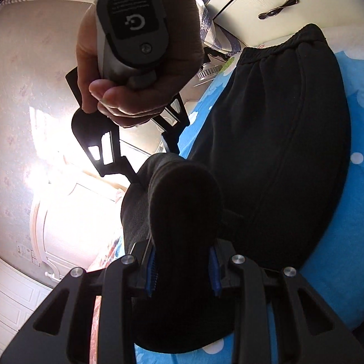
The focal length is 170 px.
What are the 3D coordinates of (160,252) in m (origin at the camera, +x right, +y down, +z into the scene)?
(-0.012, 0.040, 0.092)

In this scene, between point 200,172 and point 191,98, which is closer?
point 200,172

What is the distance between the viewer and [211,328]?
0.272ft

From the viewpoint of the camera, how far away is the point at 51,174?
0.879m

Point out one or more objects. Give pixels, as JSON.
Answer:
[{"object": "black knit pants", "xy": [275, 156]}]

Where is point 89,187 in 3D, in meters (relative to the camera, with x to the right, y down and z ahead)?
(-0.556, 0.029, 0.937)

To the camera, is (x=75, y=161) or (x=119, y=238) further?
(x=75, y=161)

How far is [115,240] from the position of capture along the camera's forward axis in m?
0.718

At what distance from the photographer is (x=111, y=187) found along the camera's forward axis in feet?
3.196

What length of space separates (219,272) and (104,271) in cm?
5.7

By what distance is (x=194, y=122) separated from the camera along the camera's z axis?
439 millimetres

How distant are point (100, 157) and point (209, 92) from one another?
38.2 cm

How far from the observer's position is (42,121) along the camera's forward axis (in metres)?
0.729

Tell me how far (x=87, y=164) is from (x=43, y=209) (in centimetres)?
54.7

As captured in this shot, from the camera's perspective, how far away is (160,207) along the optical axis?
0.088m

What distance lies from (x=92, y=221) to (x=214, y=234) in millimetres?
1159

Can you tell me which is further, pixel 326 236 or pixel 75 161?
pixel 75 161

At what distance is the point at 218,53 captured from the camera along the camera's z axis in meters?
0.538
